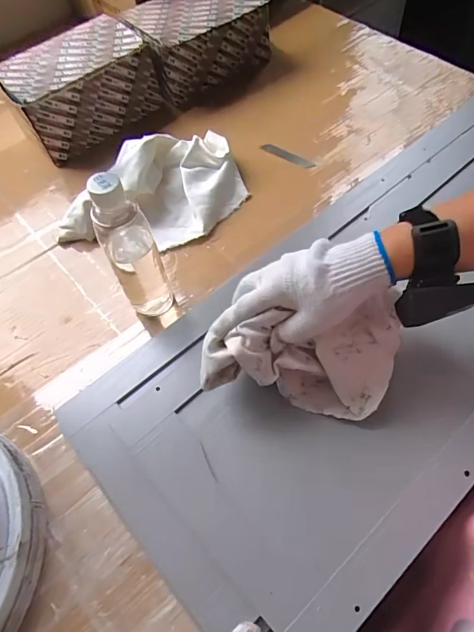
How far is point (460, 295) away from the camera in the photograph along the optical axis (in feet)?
1.152

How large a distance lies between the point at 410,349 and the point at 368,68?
0.657 m

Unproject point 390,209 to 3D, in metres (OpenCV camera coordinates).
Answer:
(0.211, -0.142, 0.571)

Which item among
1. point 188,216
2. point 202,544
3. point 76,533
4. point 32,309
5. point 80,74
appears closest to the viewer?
point 202,544

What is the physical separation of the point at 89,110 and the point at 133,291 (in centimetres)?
39.5

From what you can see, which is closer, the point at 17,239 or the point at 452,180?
the point at 452,180

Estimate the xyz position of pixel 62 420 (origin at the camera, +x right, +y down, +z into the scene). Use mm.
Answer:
(-202, 123, 482)

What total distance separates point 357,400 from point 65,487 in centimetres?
32.4

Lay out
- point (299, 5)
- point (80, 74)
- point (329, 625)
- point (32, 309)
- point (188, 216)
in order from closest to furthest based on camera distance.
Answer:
point (329, 625) < point (32, 309) < point (188, 216) < point (80, 74) < point (299, 5)

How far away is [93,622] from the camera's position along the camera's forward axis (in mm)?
370

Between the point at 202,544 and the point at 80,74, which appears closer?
the point at 202,544

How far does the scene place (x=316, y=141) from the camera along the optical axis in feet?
2.425

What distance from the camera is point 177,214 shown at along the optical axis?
66.8cm

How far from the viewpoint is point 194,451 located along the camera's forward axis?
1.393 feet

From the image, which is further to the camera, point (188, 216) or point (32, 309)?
point (188, 216)

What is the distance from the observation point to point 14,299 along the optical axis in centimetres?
60.4

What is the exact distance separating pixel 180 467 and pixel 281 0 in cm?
114.9

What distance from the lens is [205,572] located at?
1.157 ft

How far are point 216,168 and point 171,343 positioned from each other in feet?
1.018

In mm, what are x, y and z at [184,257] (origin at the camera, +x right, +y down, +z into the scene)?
(-75, -81, 612)

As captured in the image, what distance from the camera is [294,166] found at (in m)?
0.708

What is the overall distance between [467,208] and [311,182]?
1.222 feet

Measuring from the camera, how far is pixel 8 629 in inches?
14.29
